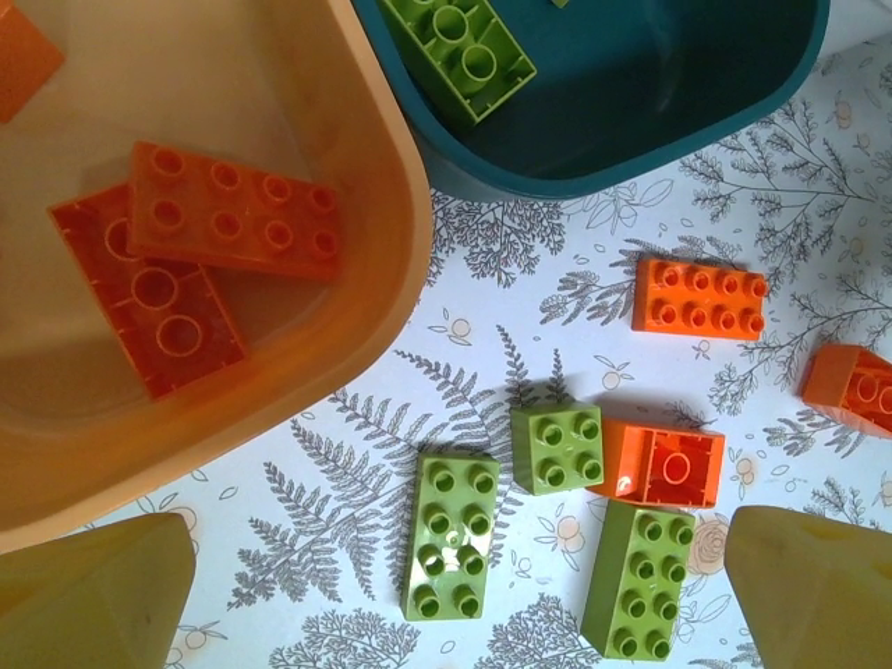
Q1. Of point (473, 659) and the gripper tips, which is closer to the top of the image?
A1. the gripper tips

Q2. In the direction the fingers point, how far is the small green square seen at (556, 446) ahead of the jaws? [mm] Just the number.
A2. 99

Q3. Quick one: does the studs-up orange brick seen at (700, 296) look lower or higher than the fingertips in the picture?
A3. higher

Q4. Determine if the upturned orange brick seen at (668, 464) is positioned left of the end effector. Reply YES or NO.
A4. NO

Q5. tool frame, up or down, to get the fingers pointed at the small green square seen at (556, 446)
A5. down

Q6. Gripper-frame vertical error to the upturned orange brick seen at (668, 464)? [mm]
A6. down by 78

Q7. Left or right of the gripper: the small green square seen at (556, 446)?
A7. right

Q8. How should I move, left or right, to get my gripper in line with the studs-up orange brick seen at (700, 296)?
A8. right

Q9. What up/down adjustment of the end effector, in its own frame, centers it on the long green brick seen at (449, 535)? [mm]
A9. down by 90

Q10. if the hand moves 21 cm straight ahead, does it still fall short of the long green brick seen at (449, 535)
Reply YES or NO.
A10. NO

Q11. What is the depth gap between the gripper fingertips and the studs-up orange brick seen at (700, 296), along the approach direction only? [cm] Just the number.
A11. 15.5

